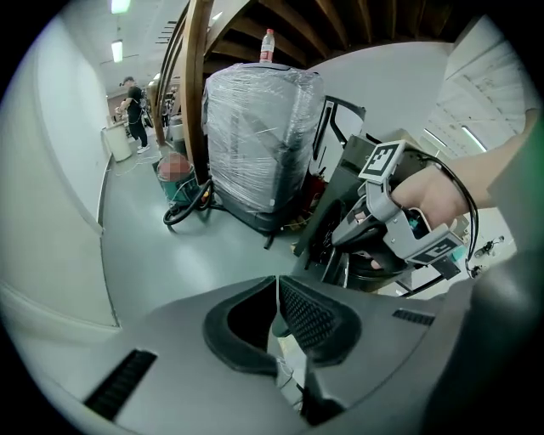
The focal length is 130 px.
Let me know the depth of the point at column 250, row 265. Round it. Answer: 0.83 m
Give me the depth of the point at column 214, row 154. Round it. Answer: 0.79 m
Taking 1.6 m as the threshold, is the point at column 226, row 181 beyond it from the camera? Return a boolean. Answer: False
